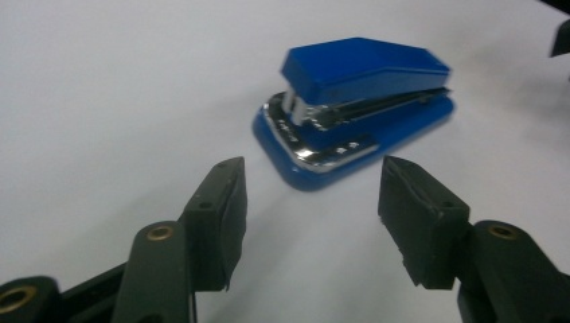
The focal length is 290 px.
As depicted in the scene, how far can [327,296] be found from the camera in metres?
0.120

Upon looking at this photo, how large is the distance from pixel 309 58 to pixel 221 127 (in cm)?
6.7

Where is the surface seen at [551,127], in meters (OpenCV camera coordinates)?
(0.203, -0.026, 0.220)

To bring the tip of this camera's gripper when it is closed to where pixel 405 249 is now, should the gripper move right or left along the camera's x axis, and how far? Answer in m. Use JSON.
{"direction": "right", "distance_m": 0.025}

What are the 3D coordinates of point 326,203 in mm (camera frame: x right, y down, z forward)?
(20, 21, 146)

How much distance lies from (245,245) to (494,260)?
0.093 meters

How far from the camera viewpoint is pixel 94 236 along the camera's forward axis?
11.8 centimetres

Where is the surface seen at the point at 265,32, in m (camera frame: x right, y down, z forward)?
(-0.015, -0.099, 0.225)

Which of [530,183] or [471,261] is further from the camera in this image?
[530,183]

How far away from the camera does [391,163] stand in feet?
0.301

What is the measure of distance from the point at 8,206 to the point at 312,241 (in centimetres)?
12.8

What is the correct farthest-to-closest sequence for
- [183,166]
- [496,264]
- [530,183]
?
[530,183]
[183,166]
[496,264]

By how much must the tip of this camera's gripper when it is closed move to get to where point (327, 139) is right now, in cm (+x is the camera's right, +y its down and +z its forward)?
(1.2, -1.9, 3.4)

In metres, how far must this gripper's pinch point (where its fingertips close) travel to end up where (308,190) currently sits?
0.035

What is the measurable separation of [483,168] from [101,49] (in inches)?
9.87

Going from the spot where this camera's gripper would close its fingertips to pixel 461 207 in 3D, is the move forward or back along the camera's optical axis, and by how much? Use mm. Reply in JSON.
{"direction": "back", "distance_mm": 46}

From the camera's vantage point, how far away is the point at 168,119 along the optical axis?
159 mm

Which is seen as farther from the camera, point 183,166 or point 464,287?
point 183,166

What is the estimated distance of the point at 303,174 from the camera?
0.472ft

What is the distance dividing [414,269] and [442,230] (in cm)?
1.6

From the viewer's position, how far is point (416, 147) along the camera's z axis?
7.13 inches

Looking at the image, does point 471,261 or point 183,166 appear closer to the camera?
point 471,261

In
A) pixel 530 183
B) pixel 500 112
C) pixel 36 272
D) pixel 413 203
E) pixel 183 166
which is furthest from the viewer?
pixel 500 112

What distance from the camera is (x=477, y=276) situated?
0.203 feet

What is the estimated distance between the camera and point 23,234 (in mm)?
114

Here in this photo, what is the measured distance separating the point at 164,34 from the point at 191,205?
0.575 ft

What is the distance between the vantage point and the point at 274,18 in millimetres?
239
